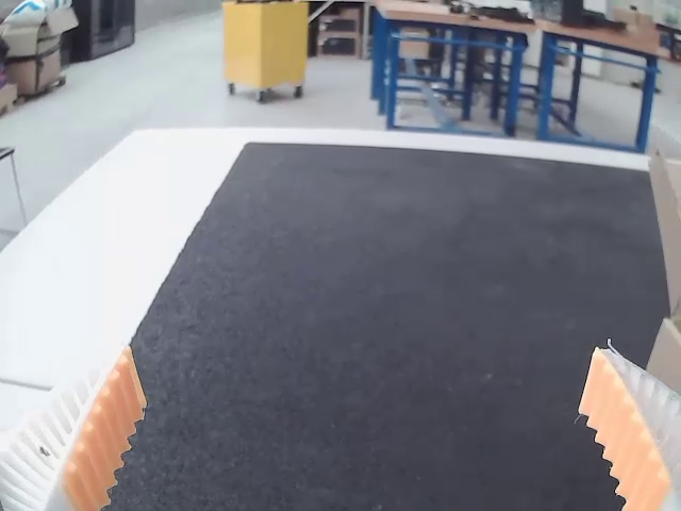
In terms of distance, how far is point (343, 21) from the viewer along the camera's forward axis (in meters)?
6.29

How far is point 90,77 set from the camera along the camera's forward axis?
5.55 m

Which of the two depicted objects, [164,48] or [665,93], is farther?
[164,48]

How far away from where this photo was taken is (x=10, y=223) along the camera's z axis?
7.555ft

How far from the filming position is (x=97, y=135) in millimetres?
3491

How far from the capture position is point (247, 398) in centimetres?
39.8

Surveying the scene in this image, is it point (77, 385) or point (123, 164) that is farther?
point (123, 164)

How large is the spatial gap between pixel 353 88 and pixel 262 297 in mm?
4537

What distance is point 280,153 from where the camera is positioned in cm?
89.8

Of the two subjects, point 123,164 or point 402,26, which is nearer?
point 123,164

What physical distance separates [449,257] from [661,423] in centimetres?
51.7

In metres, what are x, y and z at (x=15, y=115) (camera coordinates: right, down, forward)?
(-3.191, -1.364, 4.221)

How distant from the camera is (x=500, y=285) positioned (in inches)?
22.10

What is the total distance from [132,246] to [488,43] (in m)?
2.73

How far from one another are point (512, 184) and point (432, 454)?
55.5 centimetres

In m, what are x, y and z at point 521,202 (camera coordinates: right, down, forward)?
(0.208, -0.085, 0.766)

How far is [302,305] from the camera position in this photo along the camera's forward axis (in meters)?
0.51
